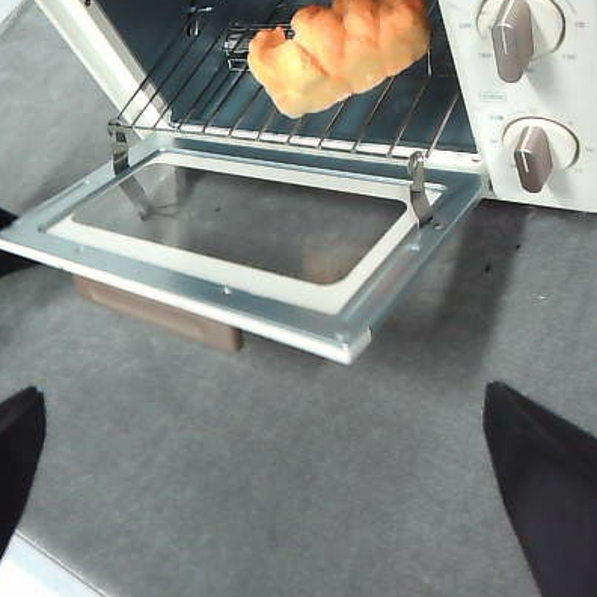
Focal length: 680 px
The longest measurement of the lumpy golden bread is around 10 cm.
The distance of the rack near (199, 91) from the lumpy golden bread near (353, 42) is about 21 cm.
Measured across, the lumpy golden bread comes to 5 cm.
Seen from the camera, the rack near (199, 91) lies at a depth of 57 cm.
